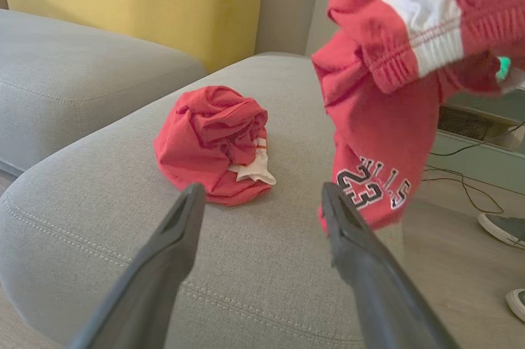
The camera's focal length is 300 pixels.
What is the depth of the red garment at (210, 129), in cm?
36.0
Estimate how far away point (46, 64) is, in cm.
70.6
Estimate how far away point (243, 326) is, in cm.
29.0
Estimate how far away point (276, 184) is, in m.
0.41
